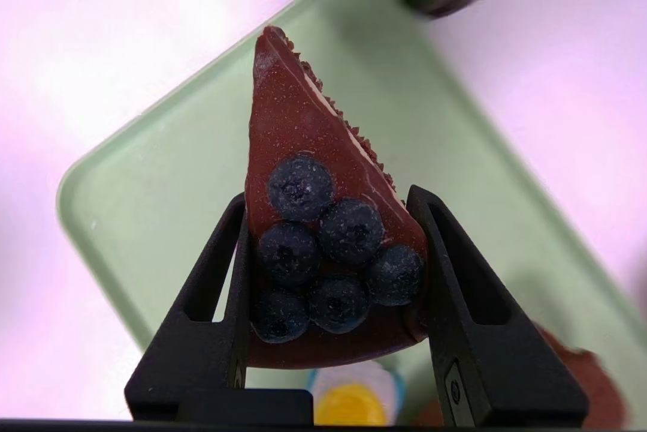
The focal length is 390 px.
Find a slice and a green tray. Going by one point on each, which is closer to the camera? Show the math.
Slice: at (320, 186), depth ≈ 10.6 cm
Green tray: at (147, 192), depth ≈ 26.9 cm
Depths: 10.6 < 26.9
Closer: slice
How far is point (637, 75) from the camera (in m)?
0.252
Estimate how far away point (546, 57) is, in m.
0.257
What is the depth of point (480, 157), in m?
0.254
